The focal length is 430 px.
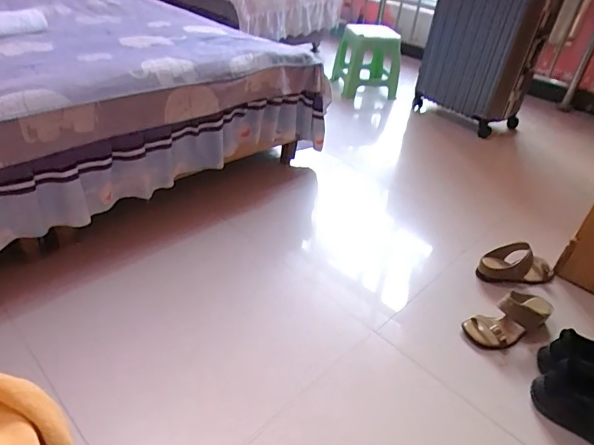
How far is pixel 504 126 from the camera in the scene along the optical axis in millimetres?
2097

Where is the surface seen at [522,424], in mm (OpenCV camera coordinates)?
(465, 416, 891)

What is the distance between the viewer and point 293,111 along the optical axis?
1431mm

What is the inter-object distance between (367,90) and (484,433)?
1989mm

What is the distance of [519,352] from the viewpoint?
100.9 cm

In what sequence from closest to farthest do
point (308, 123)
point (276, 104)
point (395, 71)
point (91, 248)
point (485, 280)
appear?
point (91, 248), point (485, 280), point (276, 104), point (308, 123), point (395, 71)

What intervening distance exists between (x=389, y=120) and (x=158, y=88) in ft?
5.179

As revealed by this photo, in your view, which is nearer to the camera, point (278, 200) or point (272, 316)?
point (272, 316)

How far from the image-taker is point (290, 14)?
2.695m

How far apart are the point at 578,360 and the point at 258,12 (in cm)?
228.5

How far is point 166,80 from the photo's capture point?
105.4 centimetres

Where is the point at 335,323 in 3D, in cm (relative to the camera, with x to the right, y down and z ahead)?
(9.4, 24.7, 105.3)

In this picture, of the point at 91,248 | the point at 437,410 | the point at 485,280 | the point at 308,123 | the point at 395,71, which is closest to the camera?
the point at 437,410

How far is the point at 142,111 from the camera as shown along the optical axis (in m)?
1.060

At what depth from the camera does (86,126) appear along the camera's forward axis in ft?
3.144

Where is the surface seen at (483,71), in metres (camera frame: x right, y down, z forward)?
(0.850, -0.689, 1.969)

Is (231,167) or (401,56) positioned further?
(401,56)

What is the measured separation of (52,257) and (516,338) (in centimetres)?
115.4

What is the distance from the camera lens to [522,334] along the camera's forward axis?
1.043 meters

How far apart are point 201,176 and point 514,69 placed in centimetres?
149.7

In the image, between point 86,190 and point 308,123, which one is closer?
point 86,190

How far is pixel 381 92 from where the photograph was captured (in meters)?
2.411

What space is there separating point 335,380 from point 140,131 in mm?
751
